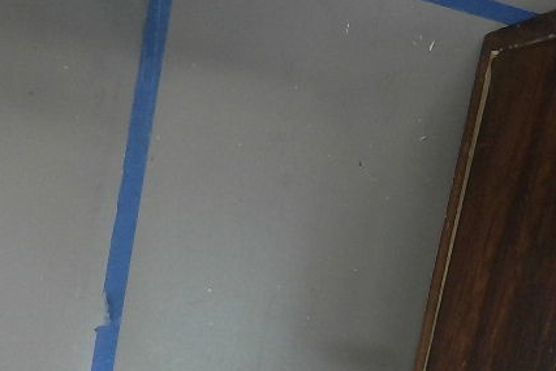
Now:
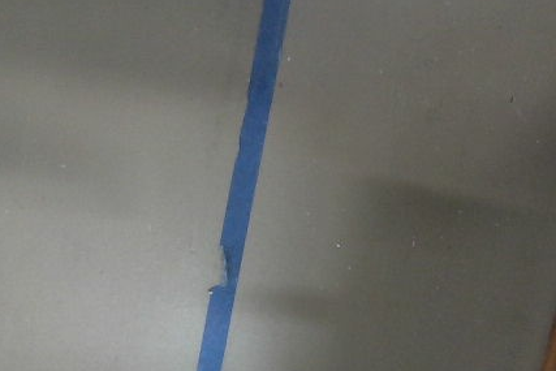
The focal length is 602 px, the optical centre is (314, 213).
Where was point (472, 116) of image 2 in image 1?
[324, 179]
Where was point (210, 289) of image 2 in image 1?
[95, 329]
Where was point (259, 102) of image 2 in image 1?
[133, 172]
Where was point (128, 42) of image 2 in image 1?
[19, 128]
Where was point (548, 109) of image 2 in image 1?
[395, 171]
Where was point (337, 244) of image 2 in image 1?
[209, 289]
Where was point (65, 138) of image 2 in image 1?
out of view
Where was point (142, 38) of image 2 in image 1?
[31, 125]
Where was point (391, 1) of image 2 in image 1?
[245, 87]
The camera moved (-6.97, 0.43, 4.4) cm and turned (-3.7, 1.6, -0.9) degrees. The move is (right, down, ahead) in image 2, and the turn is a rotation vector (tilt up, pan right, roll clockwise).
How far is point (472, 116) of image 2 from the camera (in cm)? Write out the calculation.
Same point in image 1: (324, 179)
Lens distortion: small
Without the rotation = (324, 179) rotated by (3.7, -1.6, 0.9) degrees = (308, 140)
Parallax in x = 308 − 472 = -164 px
Pixels from centre = 308 − 314 = -6 px
Depth = (focal length × move right − pixels from centre × move ahead) ÷ parallax = (602 × (-6.97) − (-6) × 4.4) ÷ (-164) = (-4195.94 − (-26.4)) ÷ (-164) = -4169.54 ÷ (-164) = 25.4 cm
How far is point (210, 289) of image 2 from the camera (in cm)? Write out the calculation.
Same point in image 1: (95, 329)
Lens distortion: small
Without the rotation = (95, 329) rotated by (3.7, -1.6, 0.9) degrees = (77, 287)
Parallax in x = 77 − 210 = -133 px
Pixels from centre = 77 − 314 = -237 px
Depth = (focal length × move right − pixels from centre × move ahead) ÷ parallax = (602 × (-6.97) − (-237) × 4.4) ÷ (-133) = (-4195.94 − (-1042.8)) ÷ (-133) = -3153.14 ÷ (-133) = 23.7 cm
